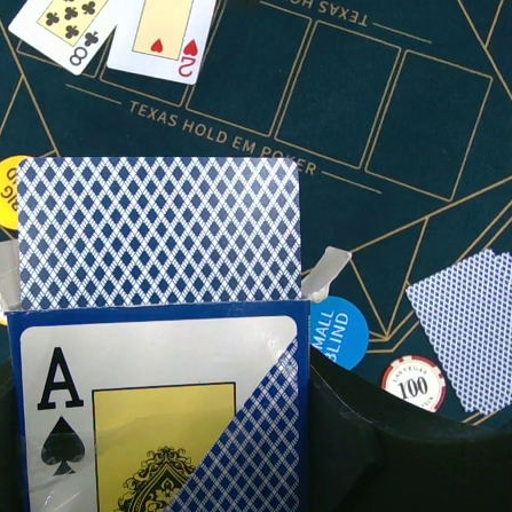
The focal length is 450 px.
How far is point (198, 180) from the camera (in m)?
0.100
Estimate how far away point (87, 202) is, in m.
0.097
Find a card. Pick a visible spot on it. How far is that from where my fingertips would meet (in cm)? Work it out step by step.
Where the fingertips would meet: at (174, 337), depth ≈ 14.9 cm
Card: at (159, 42), depth ≈ 30.6 cm
Forward = object depth − fingertip depth = 30.6 − 14.9 = 15.7 cm
Right of the fingertips ≈ -1.7 cm
Down from the fingertips ≈ -18.1 cm
Straight-line distance = √(forward² + right² + down²) = √(15.7² + (-1.7)² + (-18.1)²) = 24.0 cm
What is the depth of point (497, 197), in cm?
29.0
